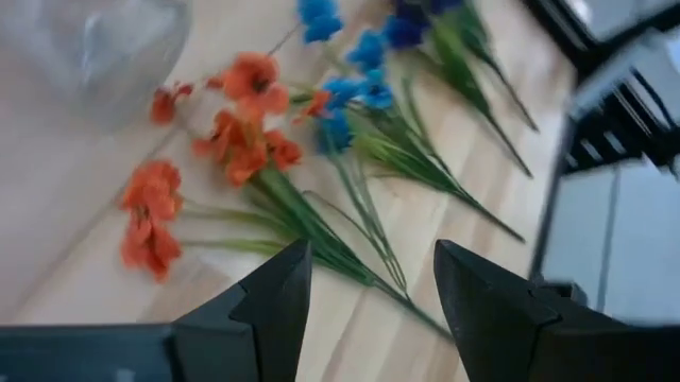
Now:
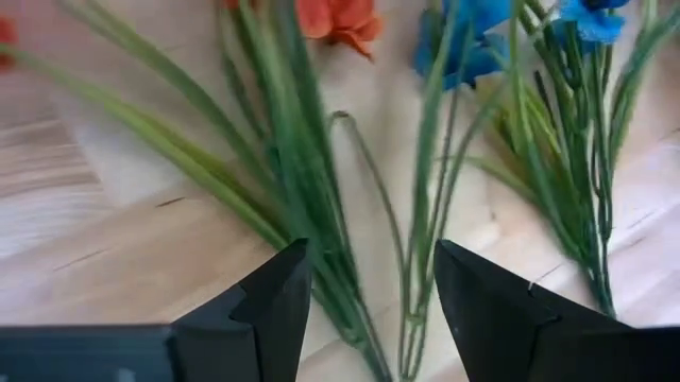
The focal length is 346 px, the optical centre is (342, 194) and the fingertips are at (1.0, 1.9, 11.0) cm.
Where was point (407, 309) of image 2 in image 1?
[383, 255]
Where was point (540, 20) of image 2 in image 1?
[359, 105]
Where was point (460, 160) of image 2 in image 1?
[364, 179]
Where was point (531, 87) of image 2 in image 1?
[373, 131]
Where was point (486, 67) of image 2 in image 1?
[349, 137]
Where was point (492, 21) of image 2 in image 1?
[341, 123]
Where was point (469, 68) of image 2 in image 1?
[344, 142]
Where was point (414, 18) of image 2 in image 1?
[311, 138]
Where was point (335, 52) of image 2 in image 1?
[288, 169]
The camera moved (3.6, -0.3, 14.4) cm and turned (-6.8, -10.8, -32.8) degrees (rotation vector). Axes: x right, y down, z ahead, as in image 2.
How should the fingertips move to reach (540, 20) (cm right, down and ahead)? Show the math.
Match in image 1: (359, 105)
Lens distortion: small
Corrected for the turn = (359, 105) rotated by (6.8, 10.8, 32.8) degrees = (486, 102)
Disparity in y = 102 - 20 = 82 px
Pixels from centre = 102 - 194 = -92 px
Depth = (focal length * move down - pixels from centre * move ahead) / disparity = (346 * (-0.3) - (-92) * 14.4) / 82 = (-103.8 - (-1324.8)) / 82 = 1221 / 82 = 14.9 cm
Right of the camera = (x - centre x) * depth / focal length = (540 - 342) * 14.9 / 346 = 8.5 cm
Down from the camera = (y - centre y) * depth / focal length = (20 - 194) * 14.9 / 346 = -7.5 cm
Offset = (right, down, depth) - fingertips = (8.5, -7.5, 14.9) - (1.0, 1.9, 11.0) = (7.5, -9.4, 3.9) cm
Is that point where the fingertips would close? no
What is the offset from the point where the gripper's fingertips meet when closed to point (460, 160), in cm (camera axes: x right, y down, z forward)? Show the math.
Match in image 1: (364, 179)
Lens distortion: small
Corrected for the turn = (364, 179) rotated by (6.8, 10.8, 32.8) degrees = (445, 172)
Disparity in x = 445 - 460 = -15 px
Pixels from centre = 445 - 342 = 103 px
Depth = (focal length * move right - pixels from centre * move ahead) / disparity = (346 * 3.6 - 103 * 14.4) / (-15) = (1245.6 - 1483.2) / (-15) = -237.6 / (-15) = 15.8 cm
Right of the camera = (x - centre x) * depth / focal length = (460 - 342) * 15.8 / 346 = 5.4 cm
Down from the camera = (y - centre y) * depth / focal length = (160 - 194) * 15.8 / 346 = -1.6 cm
Offset = (right, down, depth) - fingertips = (5.4, -1.6, 15.8) - (1.0, 1.9, 11.0) = (4.4, -3.5, 4.8) cm
Is that point where the fingertips would close? no
